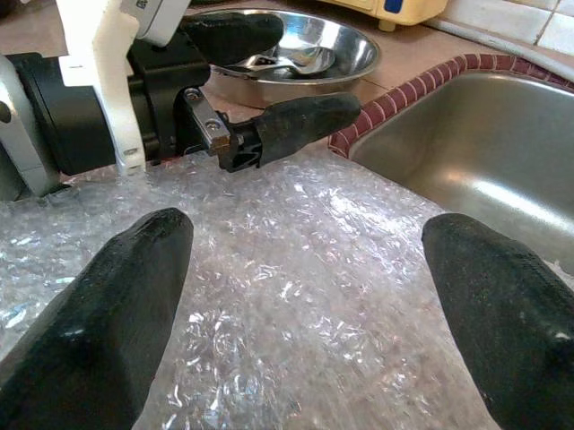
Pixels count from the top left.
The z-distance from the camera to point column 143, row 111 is 14.0 centimeters.
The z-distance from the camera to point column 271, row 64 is 29.8 centimeters.
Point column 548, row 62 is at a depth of 35.6 centimeters.
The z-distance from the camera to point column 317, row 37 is 31.8 centimeters.
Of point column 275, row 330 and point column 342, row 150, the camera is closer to point column 275, row 330.
